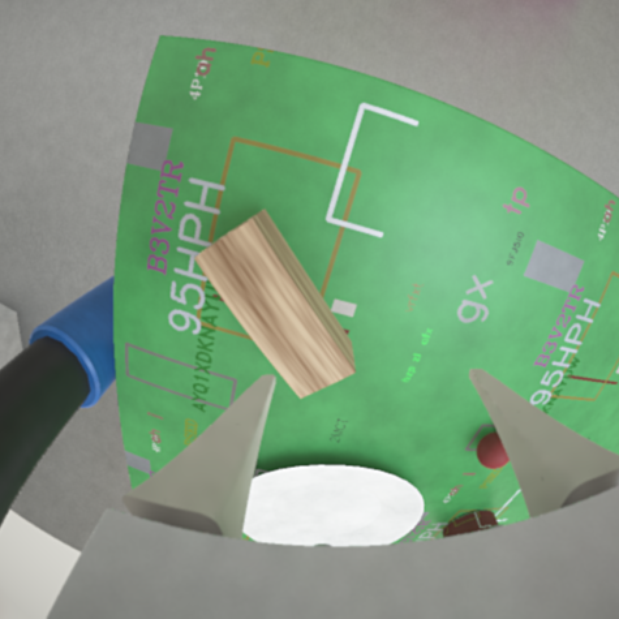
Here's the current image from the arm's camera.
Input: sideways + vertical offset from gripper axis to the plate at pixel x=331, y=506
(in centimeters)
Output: left: 1.9 cm and down: 25.2 cm
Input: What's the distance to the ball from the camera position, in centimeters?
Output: 24.8 cm
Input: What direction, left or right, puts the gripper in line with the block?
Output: left
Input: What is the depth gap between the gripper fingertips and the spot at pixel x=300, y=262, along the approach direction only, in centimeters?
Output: 10.3 cm
